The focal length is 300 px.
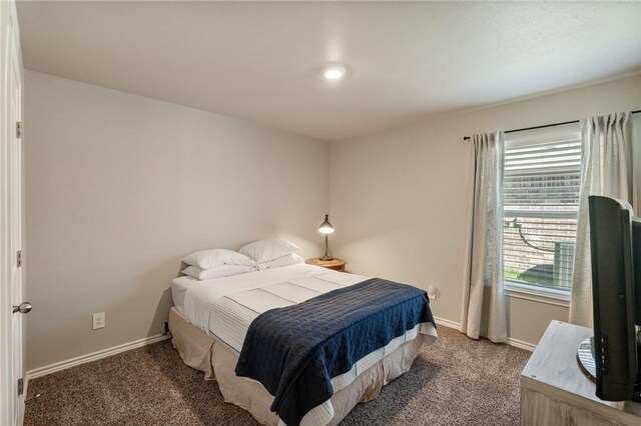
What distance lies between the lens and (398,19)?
164cm

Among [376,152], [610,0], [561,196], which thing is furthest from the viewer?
[376,152]

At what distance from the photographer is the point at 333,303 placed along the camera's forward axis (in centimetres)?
216

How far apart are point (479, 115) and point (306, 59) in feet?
6.59

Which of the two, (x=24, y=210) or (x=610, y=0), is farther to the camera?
(x=24, y=210)

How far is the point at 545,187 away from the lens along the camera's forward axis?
109 inches

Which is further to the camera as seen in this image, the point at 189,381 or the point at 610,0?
the point at 189,381

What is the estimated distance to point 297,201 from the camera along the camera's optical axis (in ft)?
13.6

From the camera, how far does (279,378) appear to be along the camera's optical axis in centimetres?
160

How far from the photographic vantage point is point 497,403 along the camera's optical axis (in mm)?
2031

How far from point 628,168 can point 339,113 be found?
2.48 metres

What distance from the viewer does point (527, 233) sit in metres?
2.87

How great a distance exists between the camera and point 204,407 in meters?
1.95

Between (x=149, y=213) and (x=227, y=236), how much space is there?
85 centimetres

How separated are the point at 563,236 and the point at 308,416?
8.74 feet

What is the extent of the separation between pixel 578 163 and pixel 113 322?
14.2ft

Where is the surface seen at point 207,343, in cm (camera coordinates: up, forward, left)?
(-101, 228, 87)

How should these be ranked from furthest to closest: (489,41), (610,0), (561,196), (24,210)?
(561,196) → (24,210) → (489,41) → (610,0)

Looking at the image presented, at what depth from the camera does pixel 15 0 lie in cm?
149

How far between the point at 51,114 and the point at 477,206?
3833 mm

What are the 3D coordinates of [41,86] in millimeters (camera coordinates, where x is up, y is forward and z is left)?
(971, 2273, 2138)

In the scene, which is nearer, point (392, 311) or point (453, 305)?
point (392, 311)

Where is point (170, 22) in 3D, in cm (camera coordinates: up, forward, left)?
(108, 168, 85)
